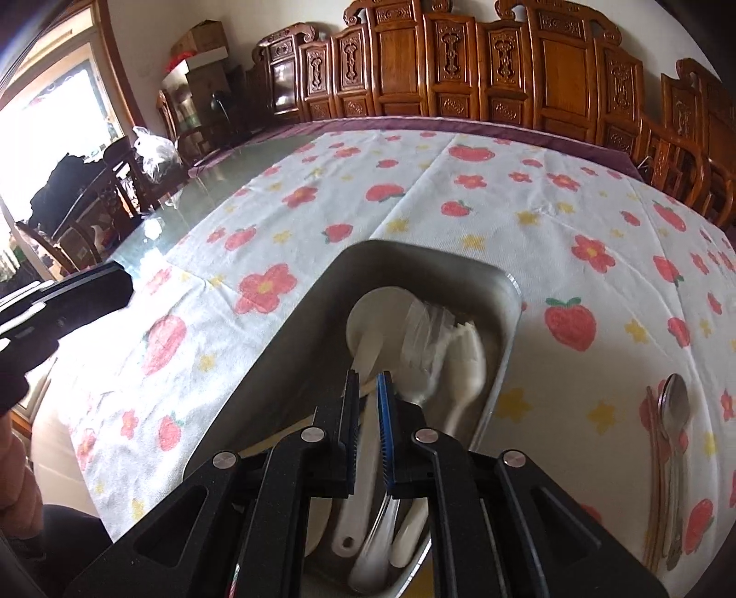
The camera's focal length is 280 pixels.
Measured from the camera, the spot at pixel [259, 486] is sixty-three millimetres away.
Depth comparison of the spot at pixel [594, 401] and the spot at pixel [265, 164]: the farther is the spot at pixel [265, 164].
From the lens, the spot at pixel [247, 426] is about one hundred forty-six millimetres away.
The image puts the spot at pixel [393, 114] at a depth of one thousand fifty-eight millimetres.
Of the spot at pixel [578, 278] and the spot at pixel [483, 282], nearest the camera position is the spot at pixel [483, 282].
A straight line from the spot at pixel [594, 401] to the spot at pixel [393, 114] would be one thousand three hundred twenty-two millimetres long.
